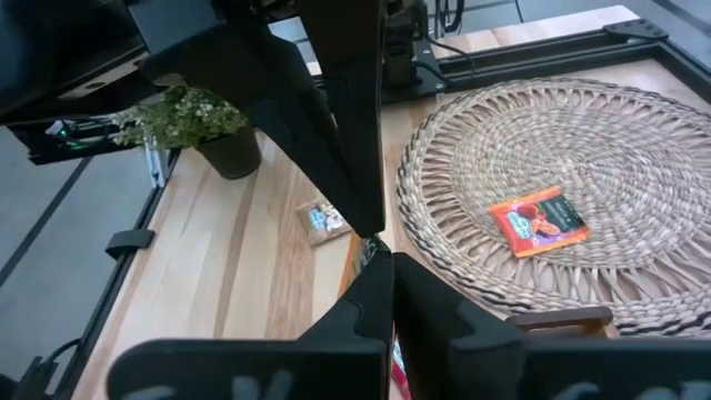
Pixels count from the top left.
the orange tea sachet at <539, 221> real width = 7.5 centimeters
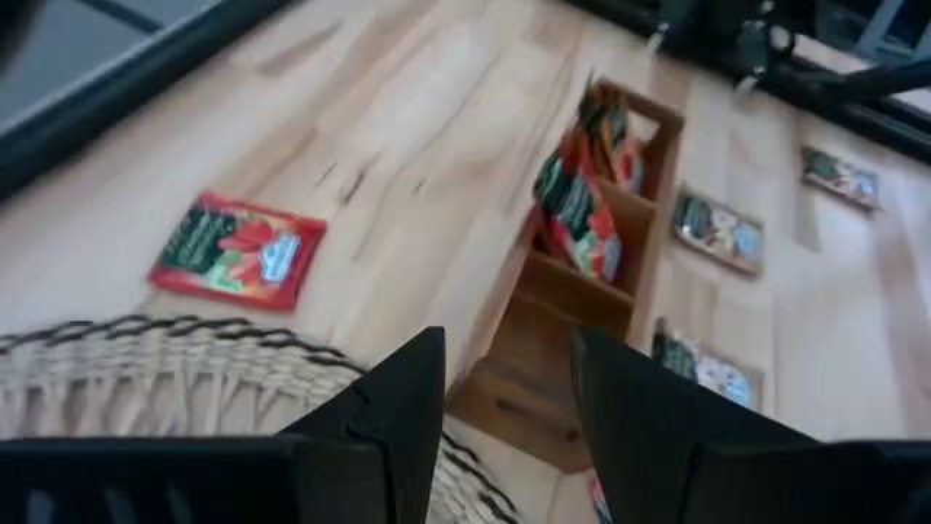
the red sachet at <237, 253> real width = 7.4 centimeters
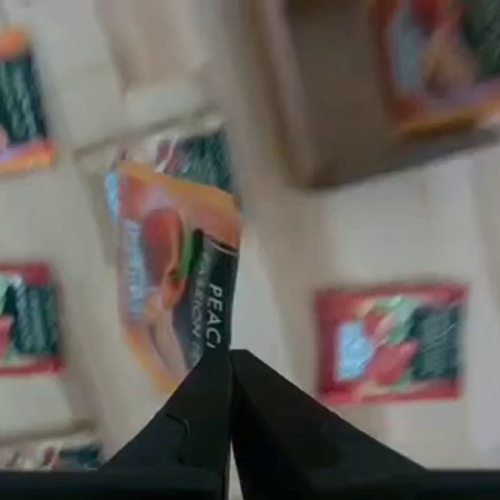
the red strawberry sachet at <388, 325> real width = 7.3 centimeters
